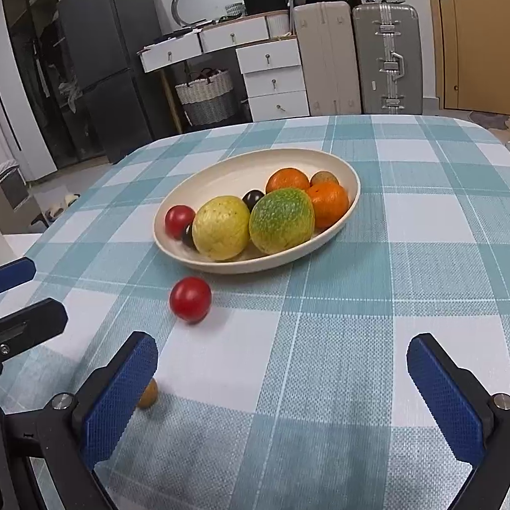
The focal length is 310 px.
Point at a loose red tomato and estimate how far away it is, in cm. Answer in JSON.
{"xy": [190, 299], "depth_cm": 19.5}
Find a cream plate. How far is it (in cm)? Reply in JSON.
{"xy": [219, 175], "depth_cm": 34.4}
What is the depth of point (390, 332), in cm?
17.5
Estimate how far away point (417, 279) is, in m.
0.20
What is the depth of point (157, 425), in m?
0.15
